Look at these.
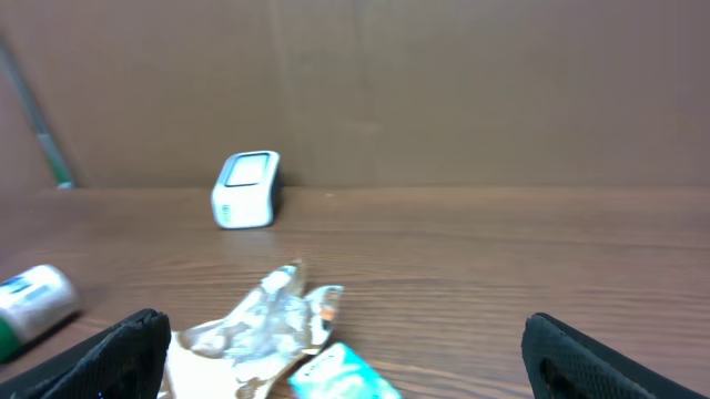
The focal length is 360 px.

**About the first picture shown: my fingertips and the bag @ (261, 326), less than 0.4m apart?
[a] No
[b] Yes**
b

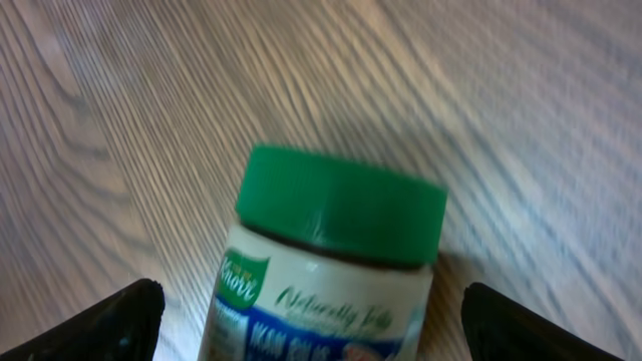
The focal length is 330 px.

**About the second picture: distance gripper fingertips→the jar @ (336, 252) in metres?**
0.020m

